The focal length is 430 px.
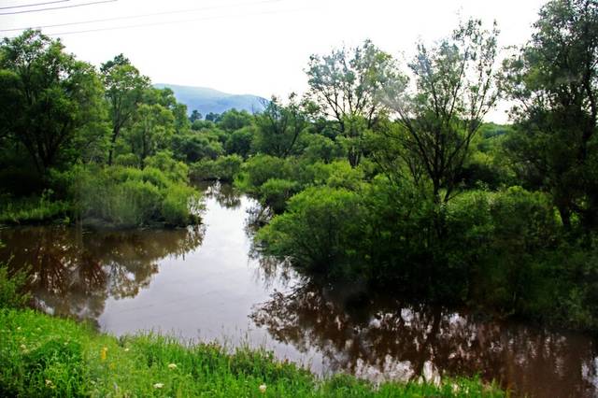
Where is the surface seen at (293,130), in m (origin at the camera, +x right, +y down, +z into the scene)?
(-0.45, -6.04, 37.50)

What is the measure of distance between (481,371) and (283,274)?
763 cm

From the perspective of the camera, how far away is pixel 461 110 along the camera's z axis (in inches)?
495

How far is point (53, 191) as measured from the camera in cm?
2277

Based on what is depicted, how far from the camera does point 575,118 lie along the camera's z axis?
11.4 metres

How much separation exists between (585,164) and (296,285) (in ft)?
27.8

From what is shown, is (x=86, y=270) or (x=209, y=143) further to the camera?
(x=209, y=143)

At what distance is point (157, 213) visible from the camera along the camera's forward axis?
2244 centimetres

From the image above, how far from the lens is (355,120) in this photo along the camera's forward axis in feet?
68.9

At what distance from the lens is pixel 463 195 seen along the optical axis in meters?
12.4

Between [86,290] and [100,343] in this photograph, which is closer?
[100,343]

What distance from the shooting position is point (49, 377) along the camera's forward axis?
4.97 meters

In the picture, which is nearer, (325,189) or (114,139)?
(325,189)

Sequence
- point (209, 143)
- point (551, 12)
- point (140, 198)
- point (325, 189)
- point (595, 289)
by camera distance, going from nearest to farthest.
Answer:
point (595, 289) → point (551, 12) → point (325, 189) → point (140, 198) → point (209, 143)

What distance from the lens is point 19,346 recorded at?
5.65 meters

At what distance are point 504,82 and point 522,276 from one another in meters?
5.60

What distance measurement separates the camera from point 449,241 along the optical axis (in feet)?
37.6

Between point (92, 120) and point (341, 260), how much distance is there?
18628mm

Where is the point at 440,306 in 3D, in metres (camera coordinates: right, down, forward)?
(3.82, 2.91, 11.51)

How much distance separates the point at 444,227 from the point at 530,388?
481cm

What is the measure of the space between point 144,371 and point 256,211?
2126 cm

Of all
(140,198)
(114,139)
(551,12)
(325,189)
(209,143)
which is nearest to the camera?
(551,12)

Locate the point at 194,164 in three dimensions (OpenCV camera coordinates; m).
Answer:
(-11.59, -3.80, 47.44)
